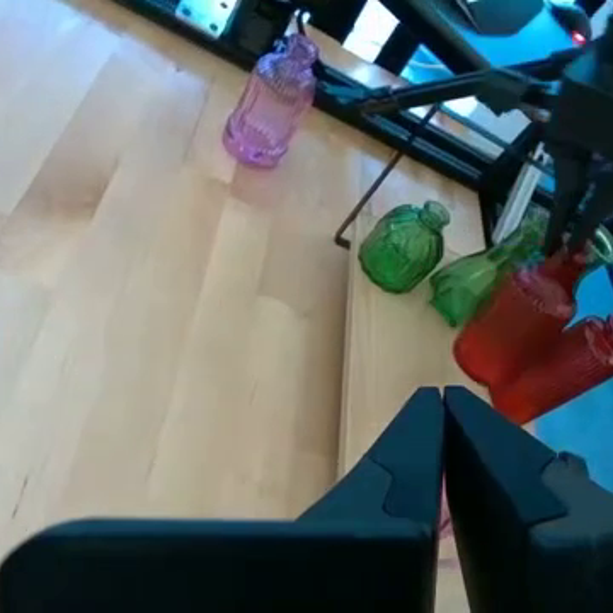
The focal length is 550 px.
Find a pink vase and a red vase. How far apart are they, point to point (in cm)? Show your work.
Pink vase: pixel (276, 96), depth ≈ 51.3 cm
Red vase: pixel (583, 363), depth ≈ 43.5 cm
Difference in the image plane ≈ 35.4 cm
Depth difference = 51.3 − 43.5 = 7.8 cm
Distance = √(difference in the image plane² + depth difference²) = √(35.4² + 7.8²) = 36.2 cm
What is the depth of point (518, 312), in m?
0.43
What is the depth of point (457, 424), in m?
0.09
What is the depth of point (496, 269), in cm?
49.7
